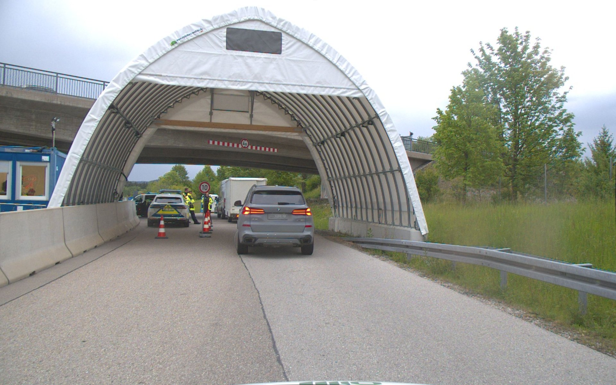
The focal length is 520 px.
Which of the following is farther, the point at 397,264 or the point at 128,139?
the point at 128,139

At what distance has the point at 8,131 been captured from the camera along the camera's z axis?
93.9 feet

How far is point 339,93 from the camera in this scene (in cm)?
1549

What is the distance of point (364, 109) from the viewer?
17401 millimetres

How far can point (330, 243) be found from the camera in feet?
57.6

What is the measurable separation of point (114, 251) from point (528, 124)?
2764cm

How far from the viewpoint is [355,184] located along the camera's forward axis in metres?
22.1

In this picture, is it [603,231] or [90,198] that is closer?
[603,231]

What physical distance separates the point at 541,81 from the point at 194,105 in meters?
19.9

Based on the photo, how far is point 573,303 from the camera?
666 centimetres

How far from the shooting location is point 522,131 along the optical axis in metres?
29.3

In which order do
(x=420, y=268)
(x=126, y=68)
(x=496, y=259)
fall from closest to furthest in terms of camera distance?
(x=496, y=259)
(x=420, y=268)
(x=126, y=68)

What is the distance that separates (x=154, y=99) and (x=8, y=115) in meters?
13.8

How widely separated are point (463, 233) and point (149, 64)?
9.79 metres

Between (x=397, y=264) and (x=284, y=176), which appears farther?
(x=284, y=176)

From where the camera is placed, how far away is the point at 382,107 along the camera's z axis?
51.6 feet

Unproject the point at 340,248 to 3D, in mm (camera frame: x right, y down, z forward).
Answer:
(829, 1700, 15734)

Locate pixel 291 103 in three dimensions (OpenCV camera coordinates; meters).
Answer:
(-0.98, -3.77, 23.81)

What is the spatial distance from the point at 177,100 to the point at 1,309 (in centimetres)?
1752

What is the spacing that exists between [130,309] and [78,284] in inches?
98.2

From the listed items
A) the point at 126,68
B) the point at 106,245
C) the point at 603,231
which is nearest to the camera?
the point at 603,231

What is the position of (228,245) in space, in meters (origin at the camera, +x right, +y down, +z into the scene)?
(-2.55, 1.63, 15.72)

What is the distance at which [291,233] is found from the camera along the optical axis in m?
12.5
